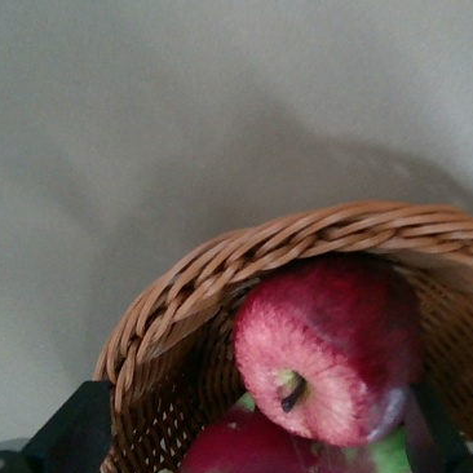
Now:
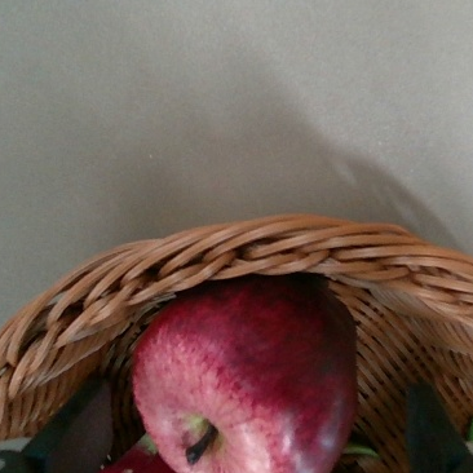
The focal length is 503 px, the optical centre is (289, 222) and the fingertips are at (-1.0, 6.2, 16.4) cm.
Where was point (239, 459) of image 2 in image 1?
[325, 401]
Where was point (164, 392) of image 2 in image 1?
[261, 351]
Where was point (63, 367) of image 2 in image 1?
[172, 342]
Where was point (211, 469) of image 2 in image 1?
[302, 416]
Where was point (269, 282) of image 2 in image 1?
[340, 258]
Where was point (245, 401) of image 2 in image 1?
[327, 352]
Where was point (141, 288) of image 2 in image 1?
[240, 268]
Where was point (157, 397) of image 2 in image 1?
[254, 357]
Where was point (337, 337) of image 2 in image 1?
[401, 303]
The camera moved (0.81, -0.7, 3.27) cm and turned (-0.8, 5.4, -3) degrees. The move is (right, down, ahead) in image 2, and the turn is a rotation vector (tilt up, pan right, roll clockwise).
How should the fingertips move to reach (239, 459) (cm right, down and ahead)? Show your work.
Same point in image 1: (325, 401)
Lens distortion: small
Without the rotation = (325, 401) rotated by (0.8, -5.4, 3) degrees = (268, 393)
Parallax in y = 393 − 459 = -66 px
Pixels from centre = 393 − 222 = 171 px
Depth = (focal length × move down − pixels from centre × move ahead) / parallax = (503 × (-0.7) − 171 × 3.27) / (-66) = (-352.1 − 559.17) / (-66) = -911.27 / (-66) = 13.8 cm
Right of the camera = (x − centre x) × depth / focal length = (239 − 289) × 13.8 / 503 = -1.4 cm
Down from the camera = (y − centre y) × depth / focal length = (459 − 222) × 13.8 / 503 = 6.5 cm
Offset = (right, down, depth) − fingertips = (-1.4, 6.5, 13.8) − (-1.0, 6.2, 16.4) = (-0.4, 0.3, -2.6) cm
If I closed now, would that point be between the fingertips? maybe
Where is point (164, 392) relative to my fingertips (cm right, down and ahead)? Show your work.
Same point in image 1: (261, 351)
Lens distortion: small
Without the rotation = (261, 351) rotated by (0.8, -5.4, 3) degrees = (207, 342)
Parallax in y = 342 − 392 = -50 px
Pixels from centre = 342 − 222 = 120 px
Depth = (focal length × move down − pixels from centre × move ahead) / parallax = (503 × (-0.7) − 120 × 3.27) / (-50) = (-352.1 − 392.4) / (-50) = -744.5 / (-50) = 14.9 cm
Right of the camera = (x − centre x) × depth / focal length = (164 − 289) × 14.9 / 503 = -3.7 cm
Down from the camera = (y − centre y) × depth / focal length = (392 − 222) × 14.9 / 503 = 5.0 cm
Offset = (right, down, depth) − fingertips = (-3.7, 5.0, 14.9) − (-1.0, 6.2, 16.4) = (-2.7, -1.2, -1.5) cm
If I closed now, would that point be between the fingertips? maybe
